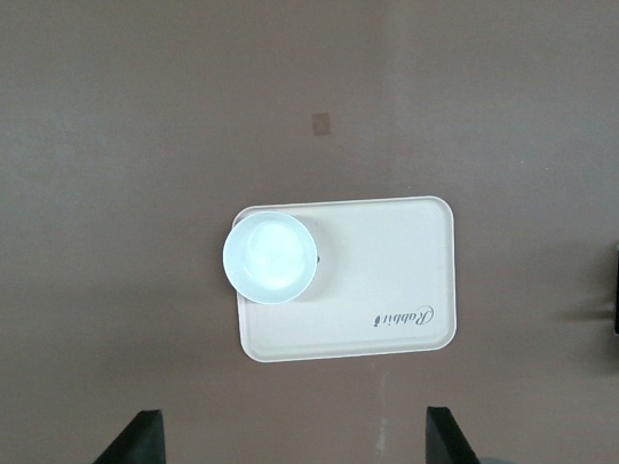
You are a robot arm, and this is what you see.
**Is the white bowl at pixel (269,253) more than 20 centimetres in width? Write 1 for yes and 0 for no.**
0

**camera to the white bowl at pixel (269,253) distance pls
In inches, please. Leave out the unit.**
23.7

